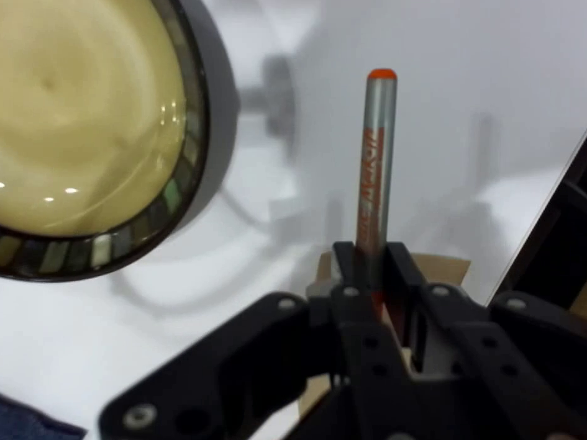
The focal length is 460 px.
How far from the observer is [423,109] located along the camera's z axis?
0.899 feet

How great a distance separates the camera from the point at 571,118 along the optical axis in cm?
27.8

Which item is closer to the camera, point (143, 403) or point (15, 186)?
point (143, 403)

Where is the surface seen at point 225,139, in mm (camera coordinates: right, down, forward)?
(-42, -50, 280)

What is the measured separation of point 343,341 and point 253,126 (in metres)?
0.199

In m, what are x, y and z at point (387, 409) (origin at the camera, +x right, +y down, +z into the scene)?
(0.016, 0.032, 0.077)

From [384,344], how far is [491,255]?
0.828 ft

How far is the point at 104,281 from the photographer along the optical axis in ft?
1.069

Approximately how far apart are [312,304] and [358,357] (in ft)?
0.125

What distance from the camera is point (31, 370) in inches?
14.32

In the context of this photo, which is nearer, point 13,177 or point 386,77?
point 386,77

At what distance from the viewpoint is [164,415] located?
0.083 meters

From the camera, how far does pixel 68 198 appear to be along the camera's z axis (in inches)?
10.58

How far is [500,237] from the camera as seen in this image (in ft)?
1.030

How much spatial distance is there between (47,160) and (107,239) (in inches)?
2.34

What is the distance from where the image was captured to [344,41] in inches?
10.07

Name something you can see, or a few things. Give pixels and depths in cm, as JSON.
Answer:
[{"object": "pen", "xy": [377, 172], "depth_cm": 15.8}]

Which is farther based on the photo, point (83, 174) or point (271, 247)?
point (271, 247)
